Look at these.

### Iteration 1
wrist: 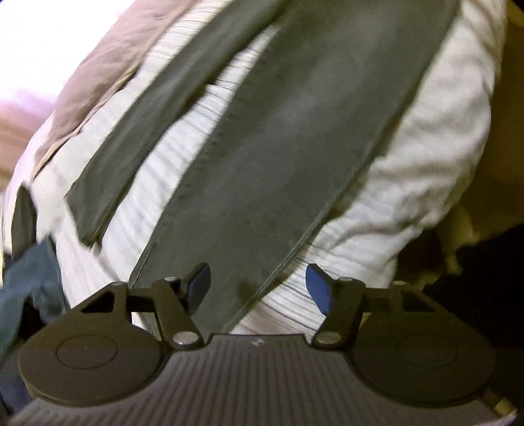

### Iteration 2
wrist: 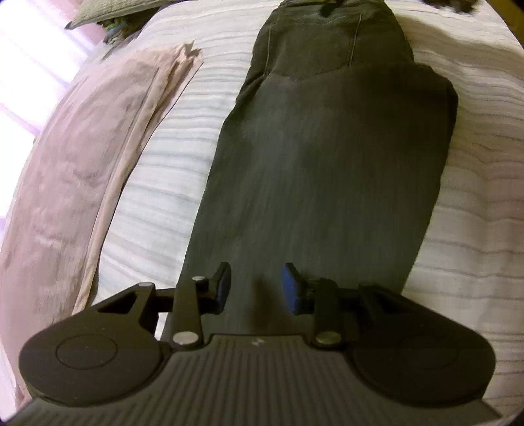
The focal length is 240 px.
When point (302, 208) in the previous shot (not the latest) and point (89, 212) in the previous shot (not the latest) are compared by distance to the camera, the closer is point (302, 208) in the previous shot (not the latest).
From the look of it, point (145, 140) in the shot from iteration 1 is 0.33 metres from the camera.

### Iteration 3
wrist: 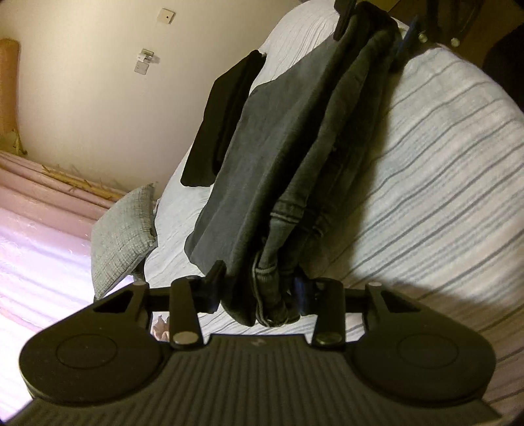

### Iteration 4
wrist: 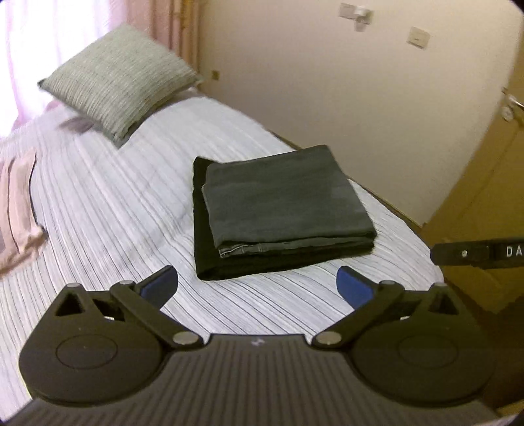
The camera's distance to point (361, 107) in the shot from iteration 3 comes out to 0.15 metres.
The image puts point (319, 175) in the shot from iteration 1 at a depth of 0.20 metres.
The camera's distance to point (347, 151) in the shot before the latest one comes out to 0.15 metres.
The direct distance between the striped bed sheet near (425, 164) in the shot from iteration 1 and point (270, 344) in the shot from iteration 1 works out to 0.19 metres.
